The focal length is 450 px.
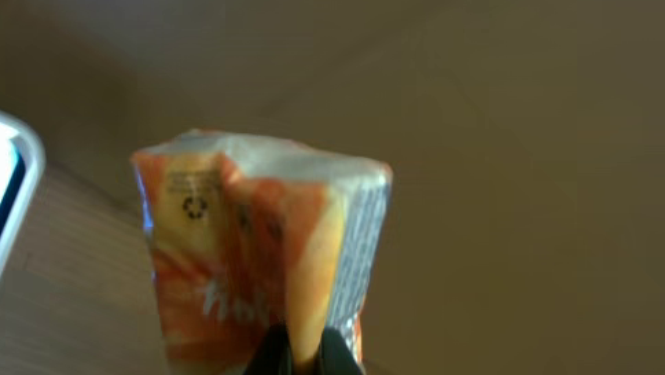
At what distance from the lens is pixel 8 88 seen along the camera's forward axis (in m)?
0.29

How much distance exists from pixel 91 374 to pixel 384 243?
0.24 metres

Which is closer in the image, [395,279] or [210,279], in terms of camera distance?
[210,279]

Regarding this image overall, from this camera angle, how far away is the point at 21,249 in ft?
0.98

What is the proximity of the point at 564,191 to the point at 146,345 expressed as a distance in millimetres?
328

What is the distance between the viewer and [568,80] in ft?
0.81

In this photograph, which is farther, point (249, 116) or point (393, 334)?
point (393, 334)

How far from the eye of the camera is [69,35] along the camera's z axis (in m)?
0.26

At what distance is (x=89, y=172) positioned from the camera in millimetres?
346

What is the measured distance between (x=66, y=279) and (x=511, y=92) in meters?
0.32

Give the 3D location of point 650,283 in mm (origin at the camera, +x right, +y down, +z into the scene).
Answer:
(260, 79, 376)

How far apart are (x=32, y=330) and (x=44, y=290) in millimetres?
27

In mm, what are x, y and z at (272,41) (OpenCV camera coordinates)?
(-33, -81, 246)

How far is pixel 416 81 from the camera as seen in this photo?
256 millimetres

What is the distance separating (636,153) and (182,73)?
281mm

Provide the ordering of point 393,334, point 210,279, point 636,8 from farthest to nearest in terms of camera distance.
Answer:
point 393,334
point 636,8
point 210,279

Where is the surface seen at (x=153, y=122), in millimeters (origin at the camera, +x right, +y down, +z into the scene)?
(-124, -44, 300)

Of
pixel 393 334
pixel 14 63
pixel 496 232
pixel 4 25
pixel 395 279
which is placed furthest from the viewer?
pixel 393 334

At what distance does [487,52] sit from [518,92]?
33 mm

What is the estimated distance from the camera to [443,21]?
0.747 feet

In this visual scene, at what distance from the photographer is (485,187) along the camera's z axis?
0.32m

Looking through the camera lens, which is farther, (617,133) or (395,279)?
(395,279)

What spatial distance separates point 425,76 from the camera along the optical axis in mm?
253
